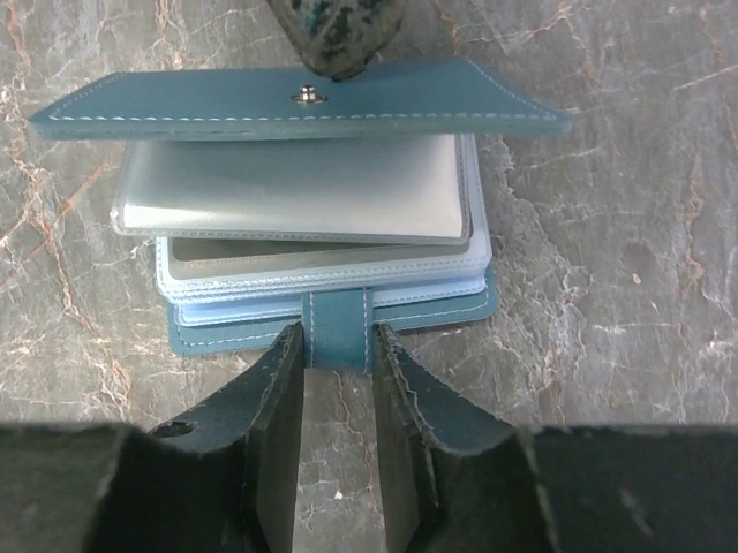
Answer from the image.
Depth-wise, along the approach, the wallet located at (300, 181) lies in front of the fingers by 0.025m.
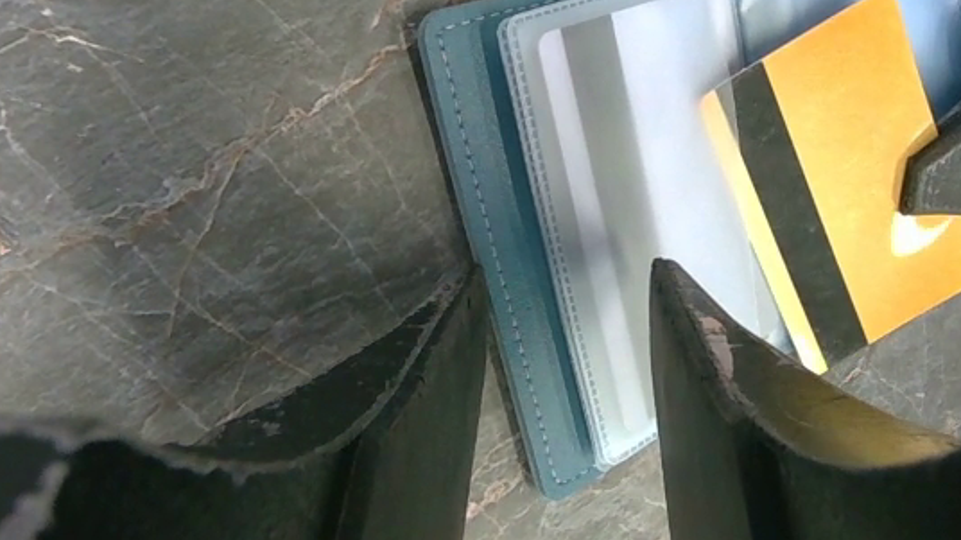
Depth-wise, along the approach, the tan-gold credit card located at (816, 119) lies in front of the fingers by 0.044m.
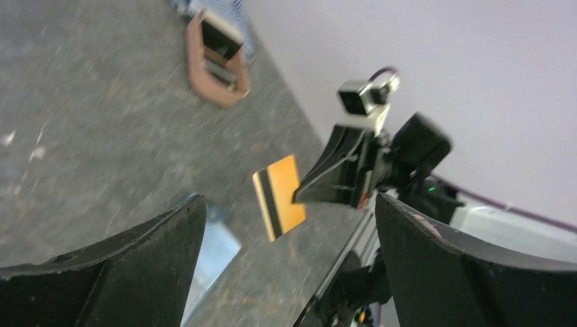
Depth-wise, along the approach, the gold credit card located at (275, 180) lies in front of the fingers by 0.105m.
